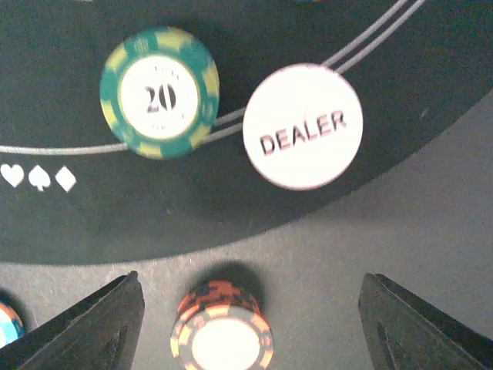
the green chip located at (159, 85) sideways correction	left by 3.1 cm
forward distance from the gripper tips along the tool axis to the green chip located at (159, 85)	3.2 cm
